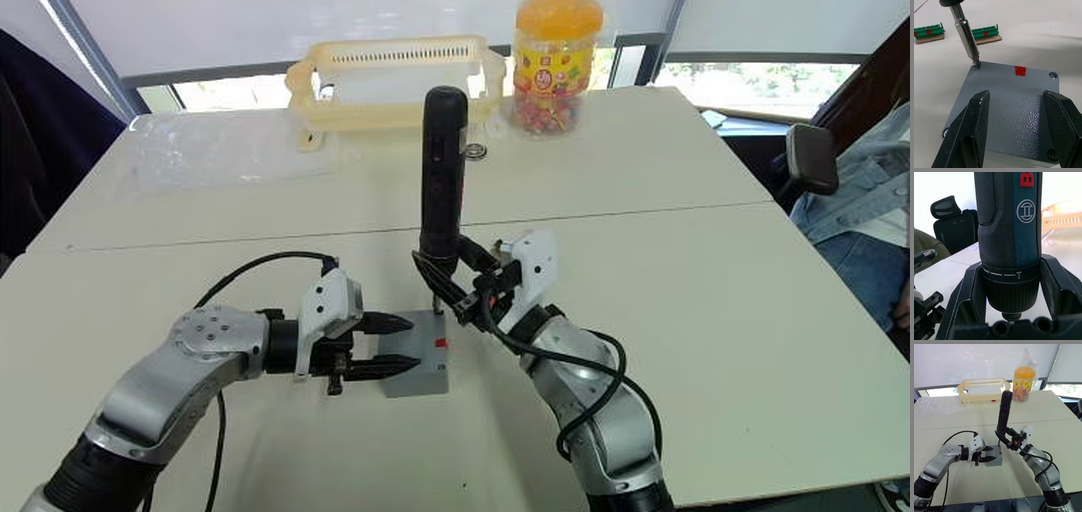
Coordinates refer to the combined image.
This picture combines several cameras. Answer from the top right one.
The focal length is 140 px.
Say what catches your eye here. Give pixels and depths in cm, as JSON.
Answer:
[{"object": "lid", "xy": [1006, 105], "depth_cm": 9.7}]

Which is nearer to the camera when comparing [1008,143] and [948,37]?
[1008,143]

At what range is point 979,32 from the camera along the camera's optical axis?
21.9cm

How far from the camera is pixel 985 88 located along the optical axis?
0.110 m

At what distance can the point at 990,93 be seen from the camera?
0.103 m

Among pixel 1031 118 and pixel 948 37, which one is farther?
pixel 948 37

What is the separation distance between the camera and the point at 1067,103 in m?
0.071

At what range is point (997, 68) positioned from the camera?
12.4 centimetres

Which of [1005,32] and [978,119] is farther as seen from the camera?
[1005,32]

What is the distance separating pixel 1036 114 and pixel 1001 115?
2.4 centimetres

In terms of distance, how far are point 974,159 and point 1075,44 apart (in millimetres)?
233

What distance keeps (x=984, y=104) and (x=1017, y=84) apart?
0.125 feet

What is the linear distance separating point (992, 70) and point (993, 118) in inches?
1.86

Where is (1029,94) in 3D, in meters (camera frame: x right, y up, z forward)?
(0.024, -0.008, 0.103)

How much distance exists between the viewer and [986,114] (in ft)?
0.279

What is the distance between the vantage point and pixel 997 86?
11.1 centimetres

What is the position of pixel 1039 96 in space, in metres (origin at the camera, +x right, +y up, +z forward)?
(0.031, -0.009, 0.102)

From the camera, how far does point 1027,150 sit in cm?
8.5
